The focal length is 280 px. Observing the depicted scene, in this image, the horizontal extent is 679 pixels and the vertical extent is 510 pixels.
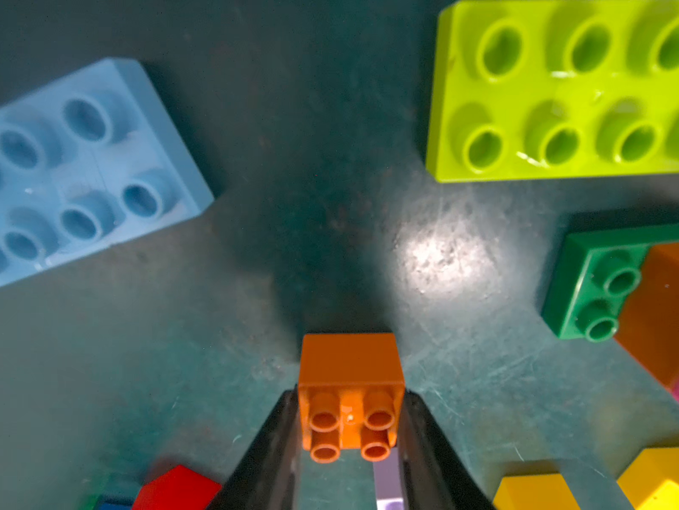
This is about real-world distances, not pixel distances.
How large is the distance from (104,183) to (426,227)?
3.00 inches

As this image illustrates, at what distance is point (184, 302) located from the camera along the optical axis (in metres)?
0.089

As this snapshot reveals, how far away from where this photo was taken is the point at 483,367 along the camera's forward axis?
4.00 inches

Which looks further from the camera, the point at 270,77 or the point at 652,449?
the point at 652,449

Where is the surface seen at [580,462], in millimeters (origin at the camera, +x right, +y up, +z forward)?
(115, -93, 133)

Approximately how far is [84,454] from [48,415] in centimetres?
2.6

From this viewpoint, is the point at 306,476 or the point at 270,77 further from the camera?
the point at 306,476

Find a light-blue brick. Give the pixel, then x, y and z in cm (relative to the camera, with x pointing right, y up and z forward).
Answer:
(68, 173), at (-5.8, 1.6, 6.3)

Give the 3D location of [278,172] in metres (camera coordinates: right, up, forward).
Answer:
(-0.015, 0.019, 0.070)

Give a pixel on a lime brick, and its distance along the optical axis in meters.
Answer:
(584, 92), 0.055 meters

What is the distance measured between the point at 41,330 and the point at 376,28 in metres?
0.127

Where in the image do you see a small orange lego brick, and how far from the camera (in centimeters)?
[351, 375], 8.4 centimeters

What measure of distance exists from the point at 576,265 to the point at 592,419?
8.4cm

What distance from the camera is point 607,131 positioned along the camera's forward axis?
0.189ft

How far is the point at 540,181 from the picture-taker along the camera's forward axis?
0.070 m

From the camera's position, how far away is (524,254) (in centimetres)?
8.0

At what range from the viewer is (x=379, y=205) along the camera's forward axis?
7.4cm

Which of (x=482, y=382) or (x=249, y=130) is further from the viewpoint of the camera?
(x=482, y=382)

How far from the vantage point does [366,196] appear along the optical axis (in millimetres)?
73

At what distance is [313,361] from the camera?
88 millimetres
